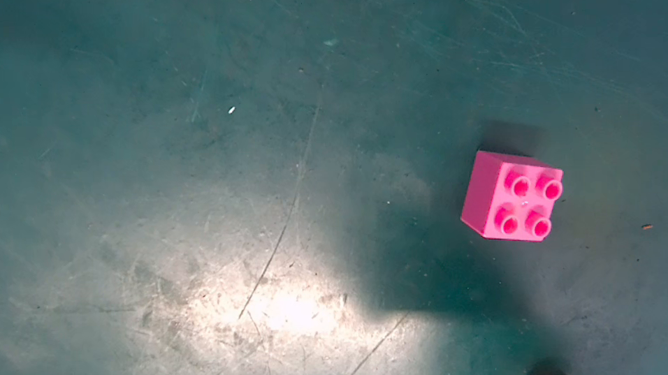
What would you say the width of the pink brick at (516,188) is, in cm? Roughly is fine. About 4 cm, judging by the image.
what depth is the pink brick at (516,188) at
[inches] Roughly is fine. 8 in from the camera.
